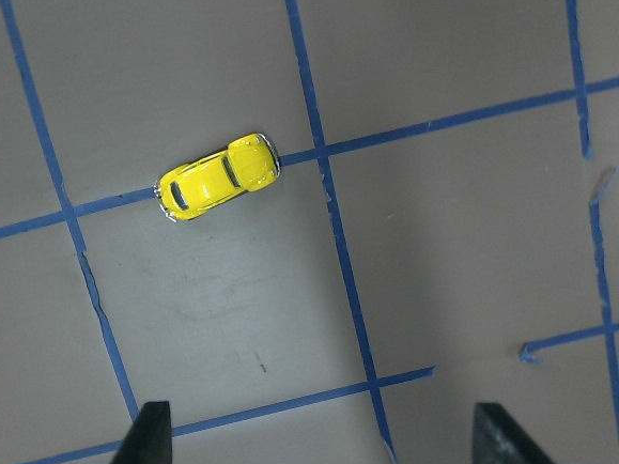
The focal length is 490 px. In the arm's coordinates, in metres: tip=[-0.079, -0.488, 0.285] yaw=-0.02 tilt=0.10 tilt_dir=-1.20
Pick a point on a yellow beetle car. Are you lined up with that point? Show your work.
Yellow beetle car: at (245, 167)
Spot straight below the gripper: (282, 238)
Gap right in the picture ≈ -0.030 m
Gap up in the picture ≈ 0.064 m
Picture right, in the arm's axes = (cos(yaw), sin(yaw)) = (cos(-0.02), sin(-0.02)) = (1.000, -0.020)
Picture up, in the arm's axes = (-sin(yaw), cos(yaw)) = (0.020, 1.000)
Move = gap right * picture right + gap up * picture up = -0.030 * (1.000, -0.020) + 0.064 * (0.020, 1.000) = (-0.029, 0.065) m
Target = tip + move = (-0.079, -0.488) + (-0.029, 0.065) = (-0.108, -0.423) m
Length of the move = sqrt((-0.029)^2 + 0.065^2) = 0.071 m
Lined up (within 0.02 m)? 0.071 >= 0.02, so no
